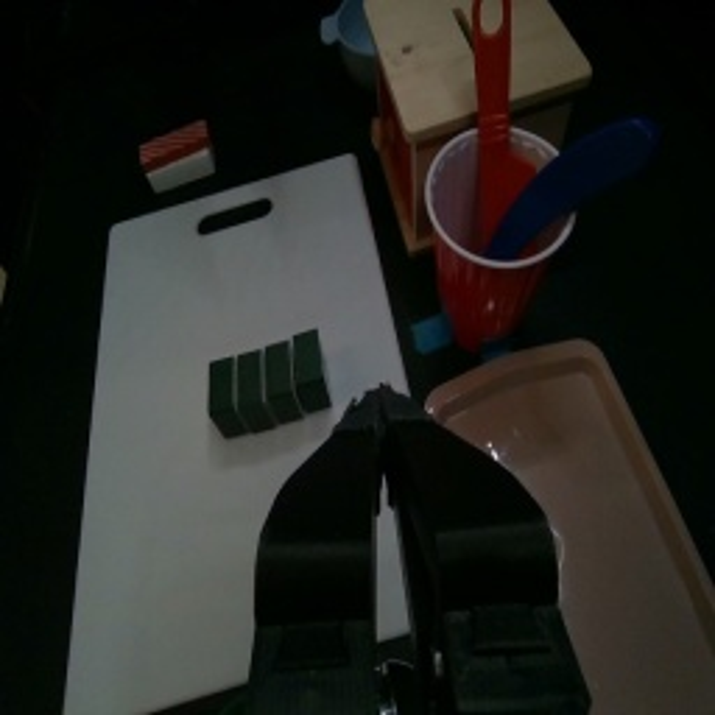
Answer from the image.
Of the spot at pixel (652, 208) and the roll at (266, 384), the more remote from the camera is the spot at pixel (652, 208).
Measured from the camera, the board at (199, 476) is 355 millimeters away.
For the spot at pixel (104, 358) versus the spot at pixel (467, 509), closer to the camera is the spot at pixel (467, 509).
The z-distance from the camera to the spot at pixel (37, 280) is 469 millimeters.
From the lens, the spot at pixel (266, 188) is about 484 millimeters away.
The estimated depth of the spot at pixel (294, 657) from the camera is 68 millimeters.
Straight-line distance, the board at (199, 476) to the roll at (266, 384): 83 millimeters.
